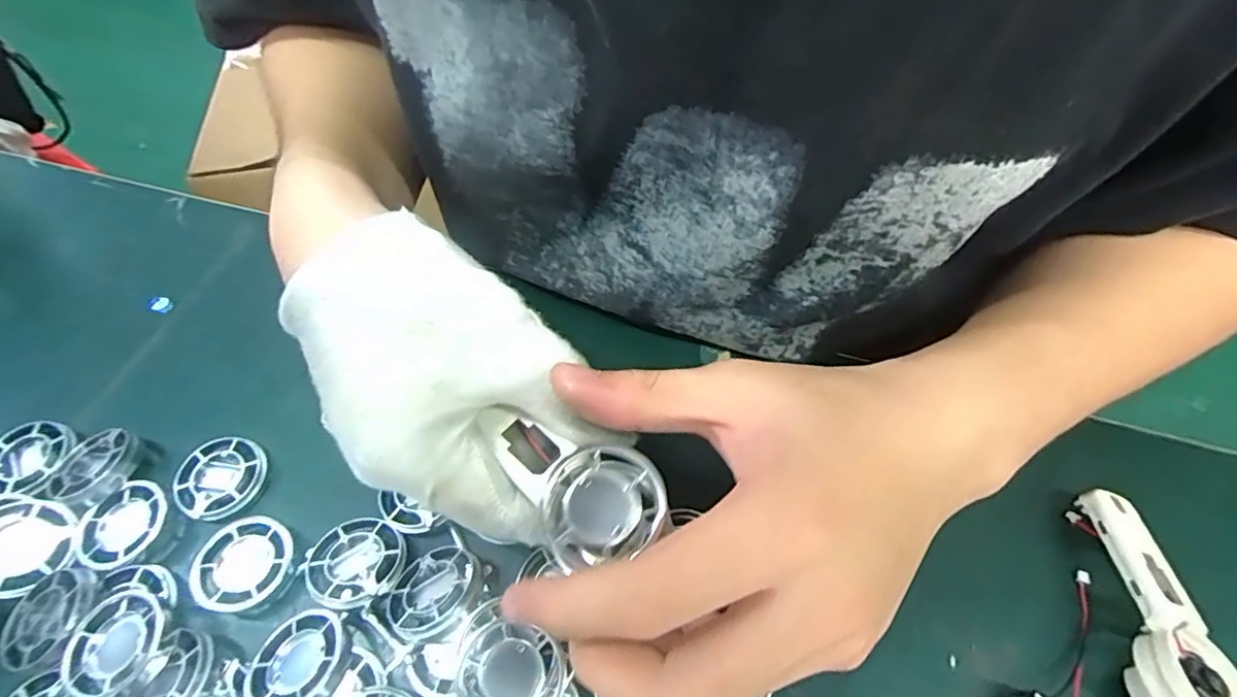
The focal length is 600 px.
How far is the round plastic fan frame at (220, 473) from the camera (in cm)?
28.1
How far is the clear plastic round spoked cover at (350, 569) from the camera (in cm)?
25.2
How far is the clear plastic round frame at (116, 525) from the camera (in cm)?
26.8
